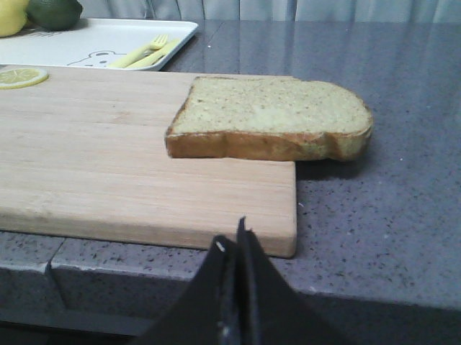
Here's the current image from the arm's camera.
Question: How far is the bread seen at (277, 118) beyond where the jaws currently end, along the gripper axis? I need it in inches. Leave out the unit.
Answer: 6.1

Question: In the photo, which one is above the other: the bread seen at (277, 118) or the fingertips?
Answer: the bread seen at (277, 118)

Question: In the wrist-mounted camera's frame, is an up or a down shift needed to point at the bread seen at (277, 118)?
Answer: up

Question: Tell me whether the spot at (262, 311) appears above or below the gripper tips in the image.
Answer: below

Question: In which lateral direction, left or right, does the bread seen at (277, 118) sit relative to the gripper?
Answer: right

